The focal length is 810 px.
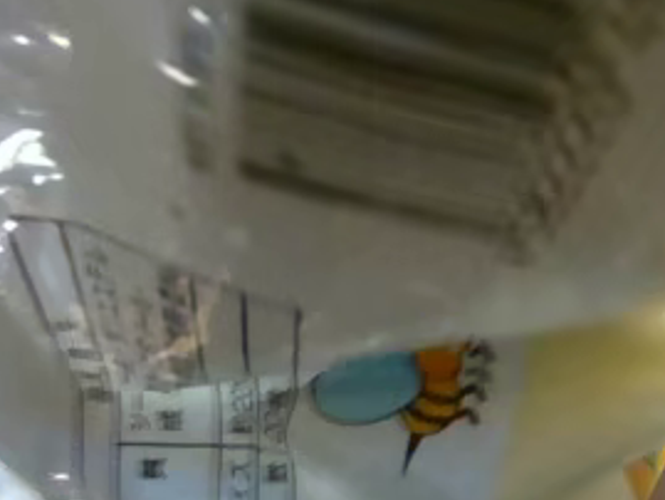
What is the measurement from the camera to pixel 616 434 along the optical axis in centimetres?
6.8

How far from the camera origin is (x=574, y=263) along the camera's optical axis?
6.3 cm

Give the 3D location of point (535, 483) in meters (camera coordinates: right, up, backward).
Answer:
(0.018, -0.021, -0.070)

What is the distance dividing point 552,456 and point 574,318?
14mm

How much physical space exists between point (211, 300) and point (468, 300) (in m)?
0.021

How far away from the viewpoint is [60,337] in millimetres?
71

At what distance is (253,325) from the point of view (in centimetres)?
6.6

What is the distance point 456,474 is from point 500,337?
14mm

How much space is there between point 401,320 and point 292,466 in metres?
0.017

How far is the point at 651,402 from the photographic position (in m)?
0.067

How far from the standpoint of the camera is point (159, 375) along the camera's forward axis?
0.228ft

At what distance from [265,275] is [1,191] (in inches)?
0.89

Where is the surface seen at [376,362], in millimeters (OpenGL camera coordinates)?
(4, -9, -65)

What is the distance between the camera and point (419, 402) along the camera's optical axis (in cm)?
6.7

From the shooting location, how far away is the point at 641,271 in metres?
0.063

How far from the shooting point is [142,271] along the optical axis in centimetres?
6.7

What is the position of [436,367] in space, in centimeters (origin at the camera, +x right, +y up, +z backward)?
(0.9, -1.0, -6.5)
